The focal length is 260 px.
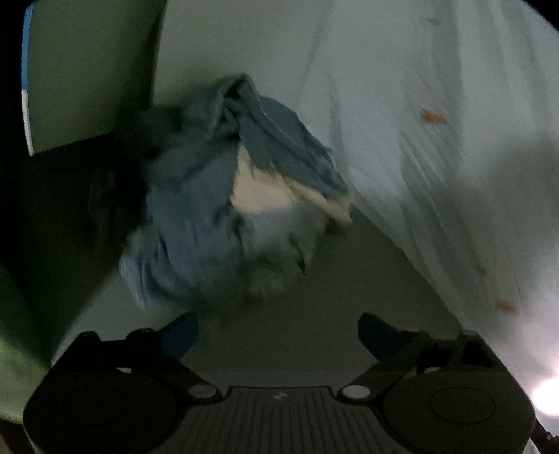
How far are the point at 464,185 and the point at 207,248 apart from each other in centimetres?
53.3

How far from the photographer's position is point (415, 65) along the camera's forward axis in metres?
0.417

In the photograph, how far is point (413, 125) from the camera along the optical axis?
49.0 cm

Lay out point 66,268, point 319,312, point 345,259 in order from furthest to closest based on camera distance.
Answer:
point 345,259, point 319,312, point 66,268

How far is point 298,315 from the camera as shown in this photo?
0.443 m

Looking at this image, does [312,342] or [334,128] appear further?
[334,128]

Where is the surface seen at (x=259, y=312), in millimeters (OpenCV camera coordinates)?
(-32, 93, 421)

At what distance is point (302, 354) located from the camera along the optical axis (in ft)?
1.309

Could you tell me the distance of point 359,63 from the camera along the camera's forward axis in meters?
0.490

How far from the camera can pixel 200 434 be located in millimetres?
45

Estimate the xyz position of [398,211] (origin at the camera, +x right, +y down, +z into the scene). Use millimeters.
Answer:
(299, -109, 605)

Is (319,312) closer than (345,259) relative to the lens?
Yes

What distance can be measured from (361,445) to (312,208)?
0.423 meters

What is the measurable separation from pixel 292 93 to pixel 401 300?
1.838 feet

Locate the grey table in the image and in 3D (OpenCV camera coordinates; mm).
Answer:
[332,286], at (105, 61, 511)

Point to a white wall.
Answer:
(209, 45)

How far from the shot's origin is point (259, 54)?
42.3cm

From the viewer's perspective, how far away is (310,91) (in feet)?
1.835

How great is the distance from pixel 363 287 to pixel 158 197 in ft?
1.421
